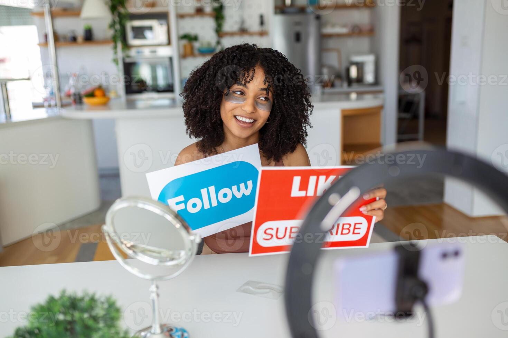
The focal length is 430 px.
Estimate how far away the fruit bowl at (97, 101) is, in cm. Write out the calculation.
Opposite edges: (83, 101), (109, 100)
Actual span across the line of sight ≈ 21.5 cm
Apparent span = √((109 - 83)² + (101 - 100)²) = 26 px
Distance = focal length · actual span / apparent span = 430 · 21.5 / 26 = 355.6 cm
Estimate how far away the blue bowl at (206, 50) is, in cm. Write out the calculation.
Opposite edges: (197, 50), (215, 50)
Actual span across the line of sight ≈ 20.7 cm
Apparent span = 215 - 197 = 18 px
Distance = focal length · actual span / apparent span = 430 · 20.7 / 18 = 494.5 cm
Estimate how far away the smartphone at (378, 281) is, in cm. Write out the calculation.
Opposite edges: (336, 292), (463, 267)
Actual span across the line of sight ≈ 12.0 cm
Apparent span = √((463 - 336)² + (292 - 267)²) = 129 px
Distance = focal length · actual span / apparent span = 430 · 12.0 / 129 = 40.0 cm
